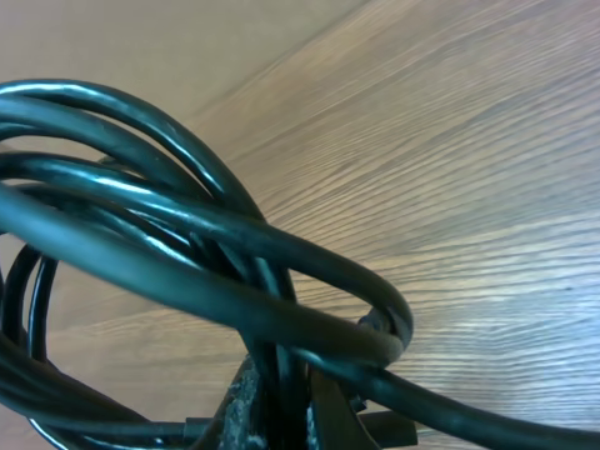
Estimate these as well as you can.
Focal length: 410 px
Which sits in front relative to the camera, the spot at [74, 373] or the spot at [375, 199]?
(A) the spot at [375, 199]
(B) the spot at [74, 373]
A

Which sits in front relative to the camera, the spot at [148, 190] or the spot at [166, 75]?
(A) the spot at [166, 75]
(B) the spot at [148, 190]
B

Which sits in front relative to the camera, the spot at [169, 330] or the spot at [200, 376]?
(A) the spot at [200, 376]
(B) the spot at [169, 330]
A

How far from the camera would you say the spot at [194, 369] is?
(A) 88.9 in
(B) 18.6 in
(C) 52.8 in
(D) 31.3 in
B

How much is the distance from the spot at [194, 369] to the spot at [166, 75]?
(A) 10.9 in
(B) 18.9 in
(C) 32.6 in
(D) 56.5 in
B

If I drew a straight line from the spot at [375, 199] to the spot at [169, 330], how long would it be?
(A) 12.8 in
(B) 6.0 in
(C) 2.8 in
A

